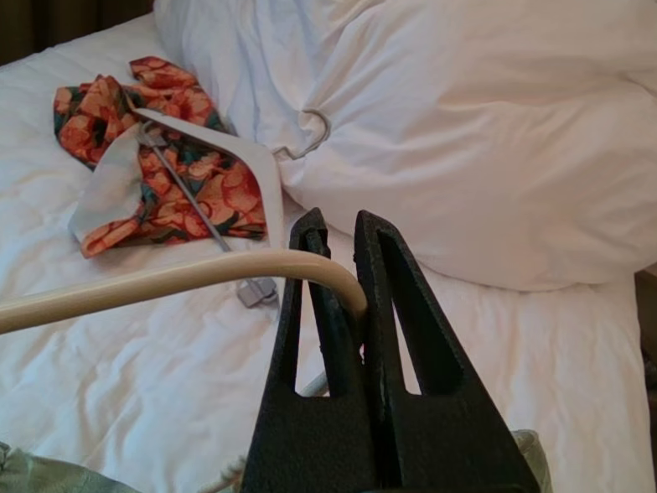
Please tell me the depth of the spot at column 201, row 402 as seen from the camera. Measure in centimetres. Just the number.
57.9
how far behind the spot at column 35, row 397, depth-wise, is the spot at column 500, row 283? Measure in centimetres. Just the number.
35.2
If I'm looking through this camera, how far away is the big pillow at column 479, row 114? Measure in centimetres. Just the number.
77.6
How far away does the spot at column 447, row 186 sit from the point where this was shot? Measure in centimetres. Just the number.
78.9
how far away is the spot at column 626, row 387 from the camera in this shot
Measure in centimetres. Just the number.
80.8
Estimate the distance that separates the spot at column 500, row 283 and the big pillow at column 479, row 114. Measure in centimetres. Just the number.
27.1
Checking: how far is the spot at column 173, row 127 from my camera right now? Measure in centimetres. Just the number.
85.1
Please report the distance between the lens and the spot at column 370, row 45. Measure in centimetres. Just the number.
80.5
